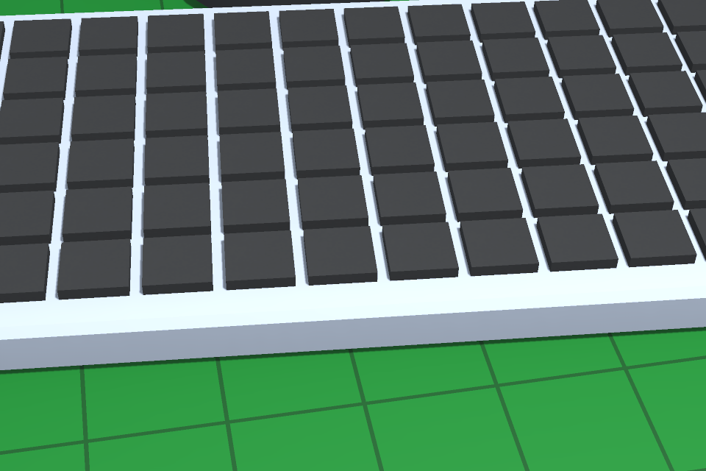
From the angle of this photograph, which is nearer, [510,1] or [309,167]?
[309,167]

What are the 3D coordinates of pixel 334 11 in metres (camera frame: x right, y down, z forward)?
(-0.006, -0.066, 0.386)

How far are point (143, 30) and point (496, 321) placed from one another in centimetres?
14.3

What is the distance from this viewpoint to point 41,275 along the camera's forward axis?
29.8 cm

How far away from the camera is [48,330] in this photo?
0.29 metres

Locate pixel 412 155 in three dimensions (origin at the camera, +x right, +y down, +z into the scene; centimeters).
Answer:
(1.5, -2.0, 33.2)

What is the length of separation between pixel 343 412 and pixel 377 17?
0.444ft

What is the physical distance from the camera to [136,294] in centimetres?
29.8

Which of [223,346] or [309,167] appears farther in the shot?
[309,167]

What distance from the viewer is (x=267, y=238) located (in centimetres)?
30.8

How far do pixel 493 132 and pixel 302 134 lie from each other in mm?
50

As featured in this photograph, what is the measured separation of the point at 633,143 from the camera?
0.34 metres

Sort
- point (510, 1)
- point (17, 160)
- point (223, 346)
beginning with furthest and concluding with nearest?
1. point (510, 1)
2. point (17, 160)
3. point (223, 346)

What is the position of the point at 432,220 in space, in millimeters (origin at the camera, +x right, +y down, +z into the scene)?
(19, -4, 317)

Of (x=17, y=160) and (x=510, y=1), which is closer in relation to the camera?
(x=17, y=160)

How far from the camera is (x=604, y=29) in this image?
38.2 centimetres

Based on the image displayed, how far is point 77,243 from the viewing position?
1.003 ft

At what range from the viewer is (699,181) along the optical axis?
1.074 feet

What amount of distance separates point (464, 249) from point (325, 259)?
3.4 cm

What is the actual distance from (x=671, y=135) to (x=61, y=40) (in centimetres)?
17.0

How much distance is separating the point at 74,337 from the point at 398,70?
0.402ft

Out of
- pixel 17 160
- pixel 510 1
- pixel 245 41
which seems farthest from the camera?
pixel 510 1

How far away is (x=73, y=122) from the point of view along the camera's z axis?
339 mm
